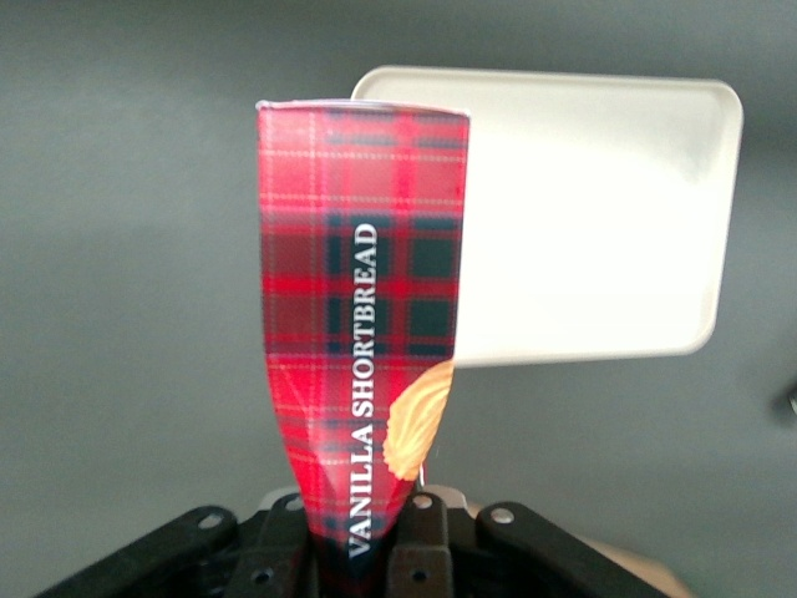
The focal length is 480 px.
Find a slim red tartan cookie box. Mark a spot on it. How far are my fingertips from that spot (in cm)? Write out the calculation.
Where the fingertips would meet: pixel (366, 460), depth ≈ 16.3 cm
Slim red tartan cookie box: pixel (364, 180), depth ≈ 9.4 cm
Ahead = object depth - fingertip depth = 9.4 - 16.3 = -6.9 cm
Right of the fingertips ≈ 0.5 cm
Down from the fingertips ≈ -7.7 cm
Distance = sqrt(ahead^2 + right^2 + down^2) = sqrt((-6.9)^2 + 0.5^2 + (-7.7)^2) = 10.4 cm
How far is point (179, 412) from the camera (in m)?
0.445
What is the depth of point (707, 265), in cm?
50.1
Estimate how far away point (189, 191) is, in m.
0.410
